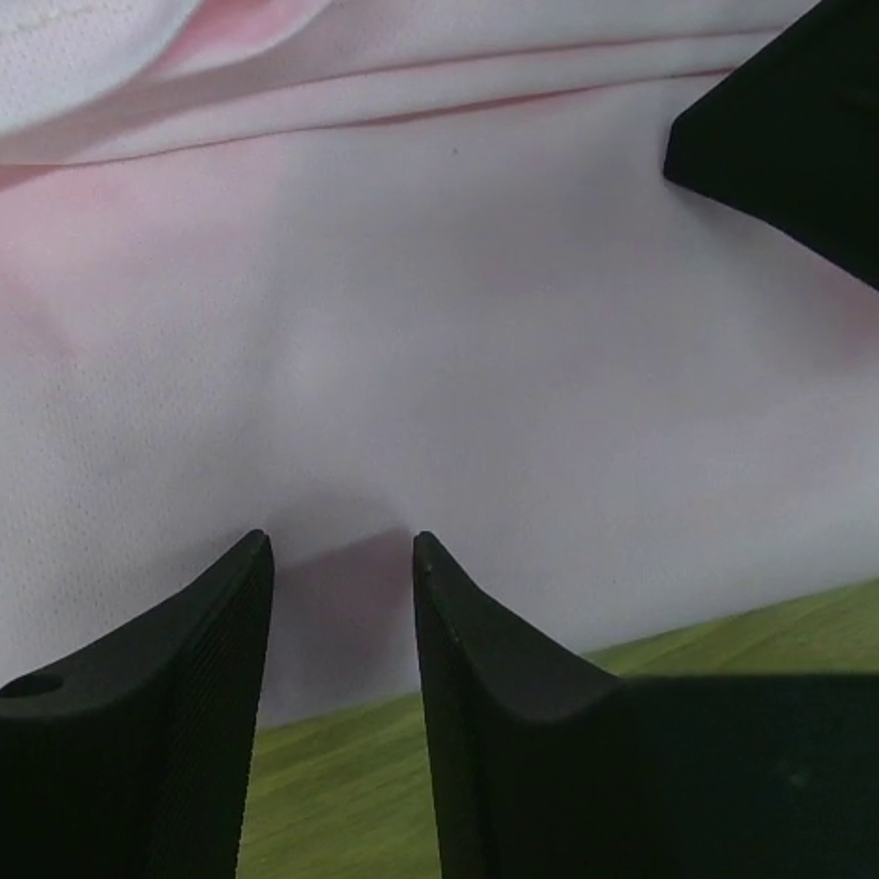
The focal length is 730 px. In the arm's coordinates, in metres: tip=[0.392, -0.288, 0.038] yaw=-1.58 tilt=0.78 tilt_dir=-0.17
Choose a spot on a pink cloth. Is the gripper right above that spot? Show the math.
Pink cloth: pixel (143, 281)
Where the gripper would land: (334, 543)
Gap right in the image ≈ -0.036 m
Gap up in the image ≈ 0.053 m
Image right, in the arm's axes = (cos(yaw), sin(yaw)) = (cos(-1.58), sin(-1.58)) = (-0.009, -1.000)
Image up, in the arm's axes = (-sin(yaw), cos(yaw)) = (1.000, -0.009)
Move = gap right × image right + gap up × image up = -0.036 × (-0.009, -1.000) + 0.053 × (1.000, -0.009) = (0.053, 0.036) m
Goal = tip + move = (0.392, -0.288) + (0.053, 0.036) = (0.445, -0.252) m
Length of the move = √(0.053² + 0.036²) = 0.064 m
Lined up (within 0.02 m)? 0.064 ≥ 0.02, so no
